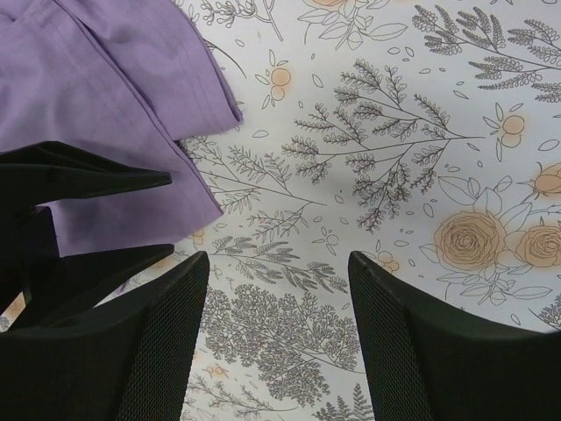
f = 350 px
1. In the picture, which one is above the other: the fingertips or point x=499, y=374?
The fingertips appear above point x=499, y=374 in the picture.
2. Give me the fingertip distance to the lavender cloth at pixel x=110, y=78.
Estimated at 0.200m.
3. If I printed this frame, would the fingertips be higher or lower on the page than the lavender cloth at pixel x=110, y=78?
In the frame, the fingertips appear lower than the lavender cloth at pixel x=110, y=78.
